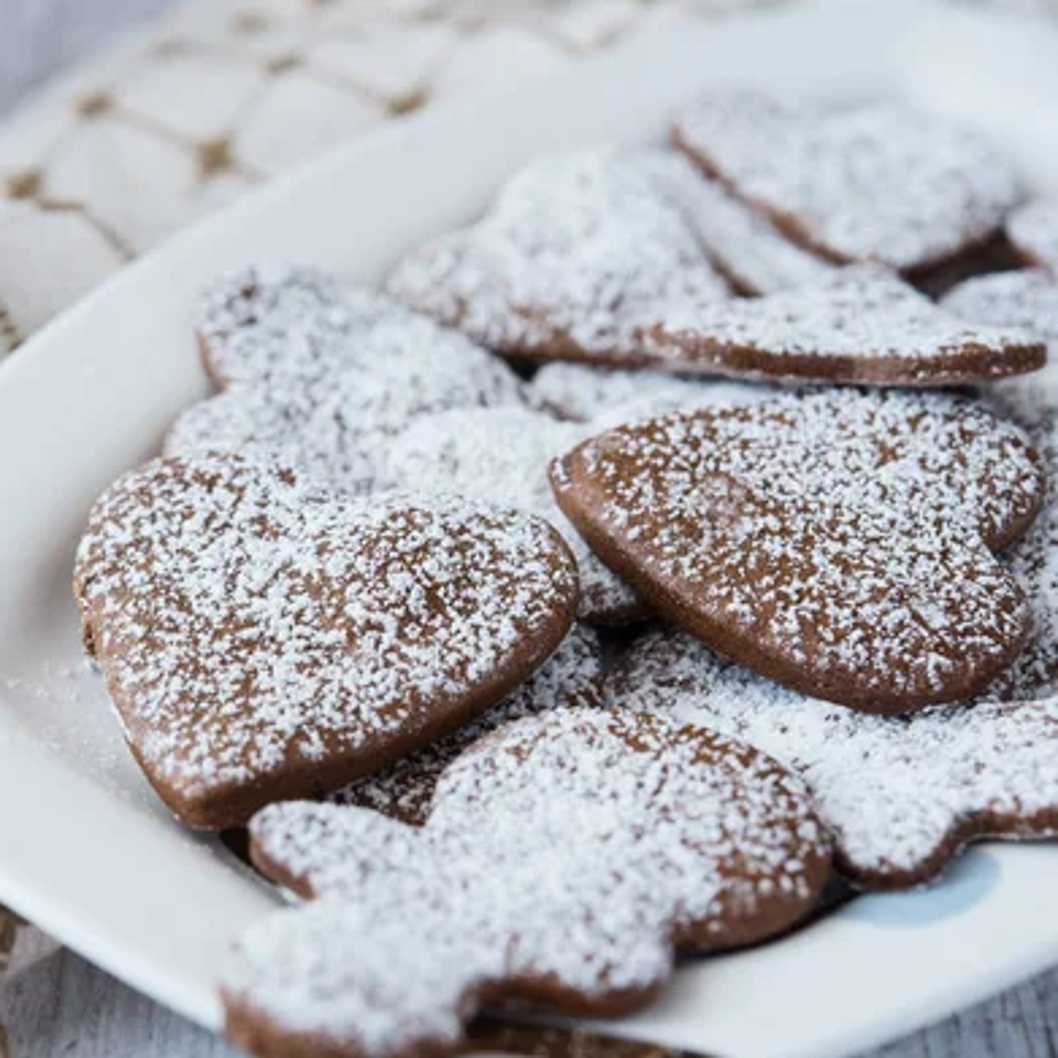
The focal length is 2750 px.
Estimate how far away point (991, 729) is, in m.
0.330
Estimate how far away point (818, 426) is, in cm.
36.4
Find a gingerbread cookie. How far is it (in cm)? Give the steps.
Location: (304, 629)
Opposite edges: (87, 639), (575, 602)
Size in pixels = √((575 − 87)² + (639 − 602)²) = 489 px
Physical size ≈ 6.0 cm
Depth = focal length × physical size ÷ size in pixels = 2750 × 6.0 ÷ 489 = 33.7 cm
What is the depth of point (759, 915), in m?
0.308
